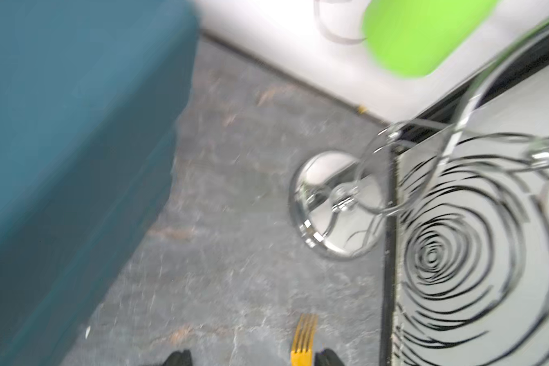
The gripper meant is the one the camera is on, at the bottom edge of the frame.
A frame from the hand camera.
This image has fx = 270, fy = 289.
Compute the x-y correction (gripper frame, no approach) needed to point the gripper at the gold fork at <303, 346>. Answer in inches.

2.3in right / 7.6in down

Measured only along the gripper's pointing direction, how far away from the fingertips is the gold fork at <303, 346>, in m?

about 0.158m

